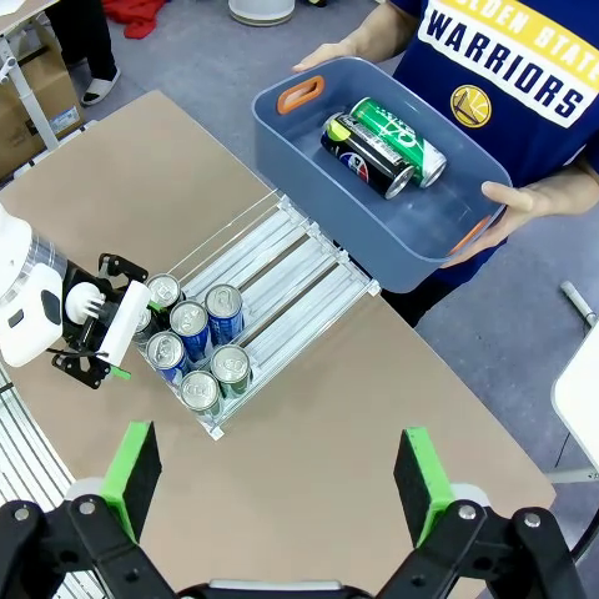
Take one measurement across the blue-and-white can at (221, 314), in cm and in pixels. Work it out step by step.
Physical size: about 4.6 cm
Endpoints: (208, 317), (241, 310)
Size in the image = sqrt((241 - 208)^2 + (317 - 310)^2) = 34 px
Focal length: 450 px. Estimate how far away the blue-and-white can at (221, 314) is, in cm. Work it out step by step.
Distance from the camera = focal length * physical size / size in the image = 450 * 4.6 / 34 = 60.9 cm
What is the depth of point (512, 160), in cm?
54.3
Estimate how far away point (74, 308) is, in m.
0.383
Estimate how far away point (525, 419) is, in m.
1.622
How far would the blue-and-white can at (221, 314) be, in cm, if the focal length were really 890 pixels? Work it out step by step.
Distance from the camera = focal length * physical size / size in the image = 890 * 4.6 / 34 = 120.4 cm
